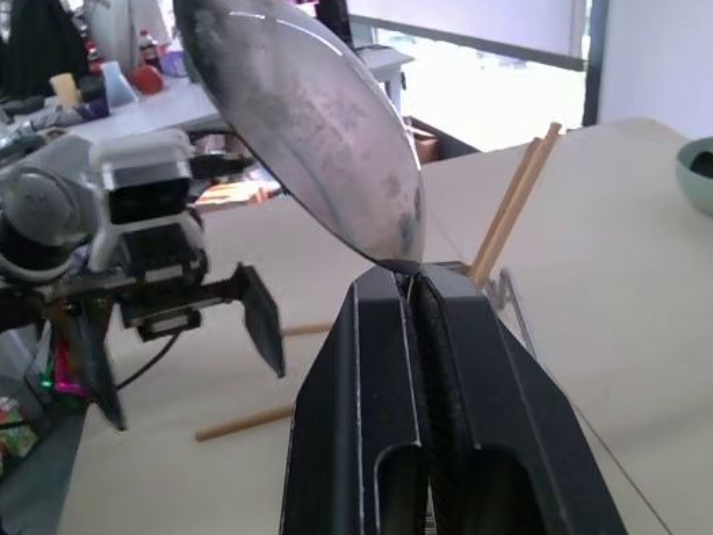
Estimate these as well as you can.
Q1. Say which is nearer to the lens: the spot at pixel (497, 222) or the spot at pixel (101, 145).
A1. the spot at pixel (101, 145)

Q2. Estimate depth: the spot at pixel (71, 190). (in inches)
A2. 12.9 inches

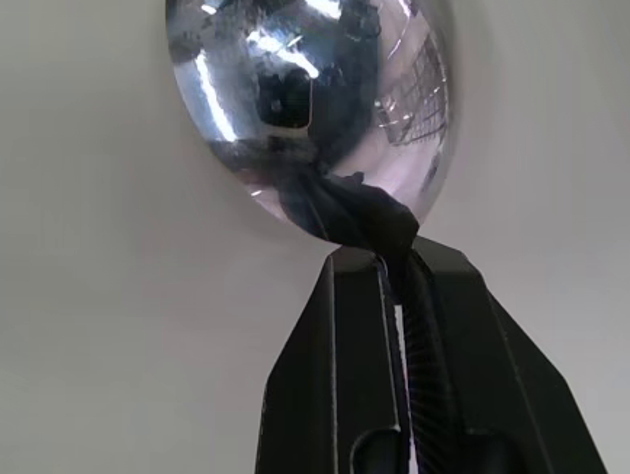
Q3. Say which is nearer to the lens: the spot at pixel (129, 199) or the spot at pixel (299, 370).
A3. the spot at pixel (299, 370)

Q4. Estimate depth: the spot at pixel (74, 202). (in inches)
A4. 3.6 inches

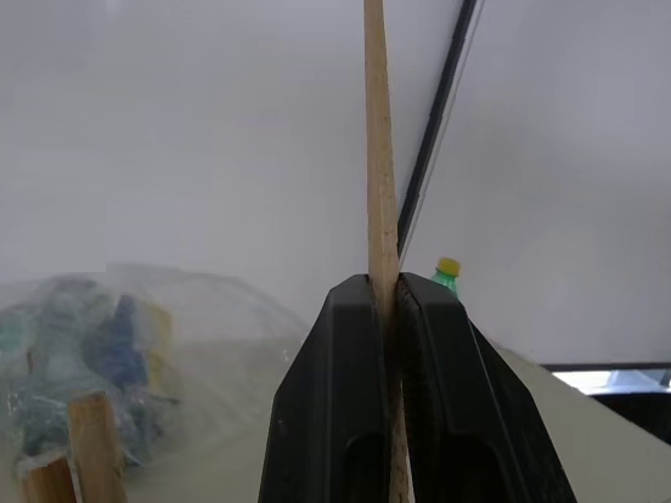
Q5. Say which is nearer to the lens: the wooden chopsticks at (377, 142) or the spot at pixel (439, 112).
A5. the wooden chopsticks at (377, 142)

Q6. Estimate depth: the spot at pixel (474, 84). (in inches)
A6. 32.5 inches

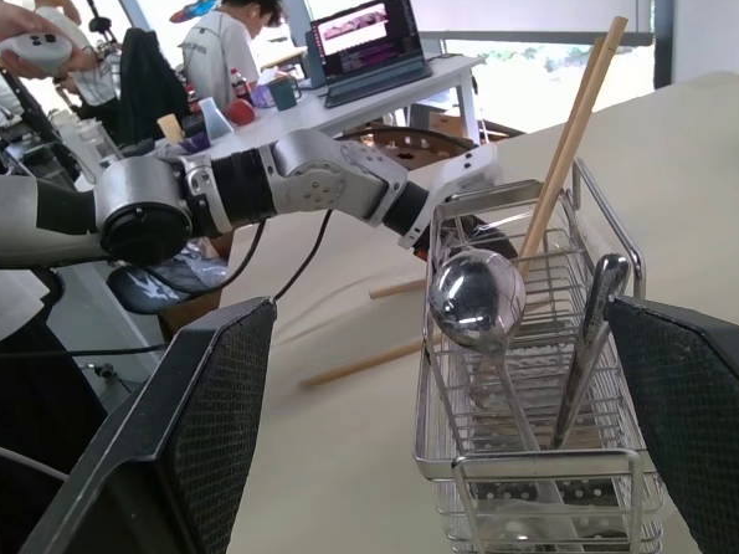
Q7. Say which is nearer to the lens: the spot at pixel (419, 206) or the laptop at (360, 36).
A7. the spot at pixel (419, 206)

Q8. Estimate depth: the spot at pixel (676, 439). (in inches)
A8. 3.0 inches

